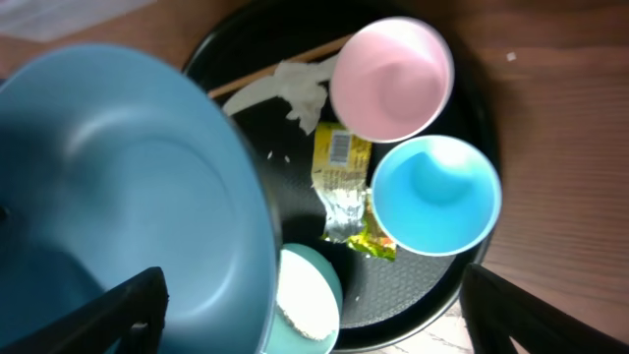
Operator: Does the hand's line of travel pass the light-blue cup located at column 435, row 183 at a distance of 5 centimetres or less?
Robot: No.
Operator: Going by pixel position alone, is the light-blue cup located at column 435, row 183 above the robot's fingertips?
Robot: Yes.
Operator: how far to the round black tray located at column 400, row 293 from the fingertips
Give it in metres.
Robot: 0.237
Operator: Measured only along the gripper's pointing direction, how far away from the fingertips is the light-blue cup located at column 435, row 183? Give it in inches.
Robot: 6.9
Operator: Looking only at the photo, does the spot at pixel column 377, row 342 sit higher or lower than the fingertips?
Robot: Lower.
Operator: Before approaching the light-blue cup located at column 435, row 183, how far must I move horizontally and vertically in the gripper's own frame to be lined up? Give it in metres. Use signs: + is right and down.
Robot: (0.106, 0.049)
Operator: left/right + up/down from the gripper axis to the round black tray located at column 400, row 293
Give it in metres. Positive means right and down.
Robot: (0.083, 0.156)
